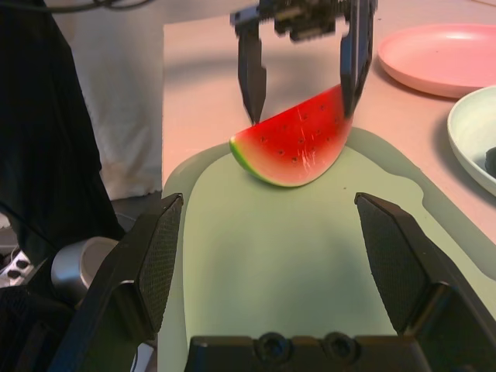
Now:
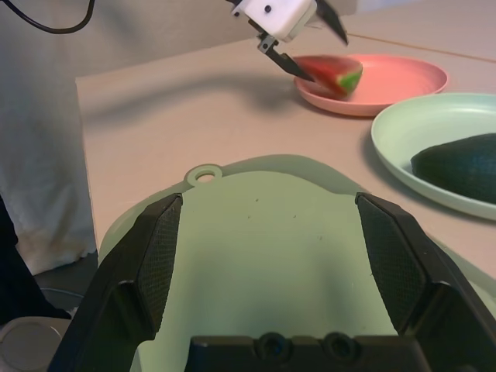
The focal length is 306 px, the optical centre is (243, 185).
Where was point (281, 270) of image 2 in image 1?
[319, 236]
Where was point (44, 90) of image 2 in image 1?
[136, 34]
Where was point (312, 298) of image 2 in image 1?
[342, 267]
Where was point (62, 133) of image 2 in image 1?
[146, 77]
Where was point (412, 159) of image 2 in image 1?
[488, 152]
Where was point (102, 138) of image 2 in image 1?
[180, 87]
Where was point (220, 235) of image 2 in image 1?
[269, 194]
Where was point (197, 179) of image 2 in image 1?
hidden
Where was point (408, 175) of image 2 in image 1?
[478, 169]
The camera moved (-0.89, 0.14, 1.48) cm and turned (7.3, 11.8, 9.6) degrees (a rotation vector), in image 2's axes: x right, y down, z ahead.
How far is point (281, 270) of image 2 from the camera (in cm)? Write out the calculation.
Same point in image 1: (319, 236)
Lens distortion: small
With the camera's turn undone = (319, 236) rotated by (-7.3, -11.8, -9.6) degrees = (266, 267)
Parallax in x = 266 − 281 = -15 px
Pixels from centre = 266 − 243 = 23 px
Depth = (focal length × move right − pixels from centre × move ahead) ÷ parallax = (306 × (-0.89) − 23 × 1.48) ÷ (-15) = (-272.34 − 34.04) ÷ (-15) = -306.38 ÷ (-15) = 20.4 cm
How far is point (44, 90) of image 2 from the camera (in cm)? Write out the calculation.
Same point in image 1: (136, 34)
Lens distortion: small
With the camera's turn undone = (136, 34) rotated by (-7.3, -11.8, -9.6) degrees = (44, 93)
Parallax in y = 93 − 90 = 3 px, too small to triangulate
Depth ≈ 79.4 cm
